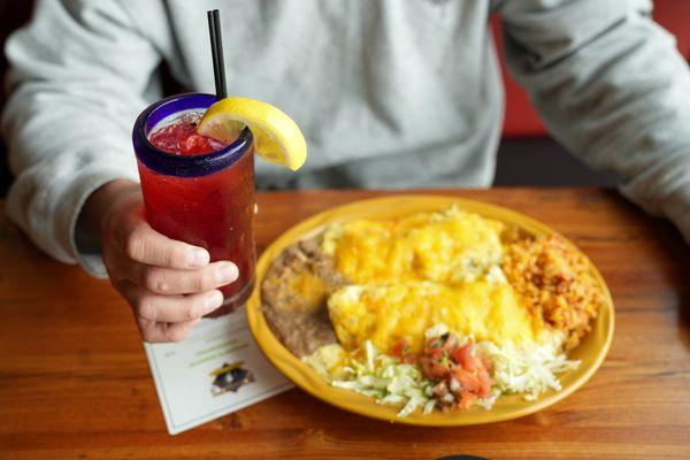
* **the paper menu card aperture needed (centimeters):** 9.2
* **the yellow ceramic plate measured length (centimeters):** 28.1
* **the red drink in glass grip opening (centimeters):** 8.0
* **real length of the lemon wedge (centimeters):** 7.1
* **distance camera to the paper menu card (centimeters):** 81.4
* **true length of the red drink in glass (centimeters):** 14.5
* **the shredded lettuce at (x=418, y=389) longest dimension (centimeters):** 21.5
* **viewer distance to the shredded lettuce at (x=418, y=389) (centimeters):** 76.3
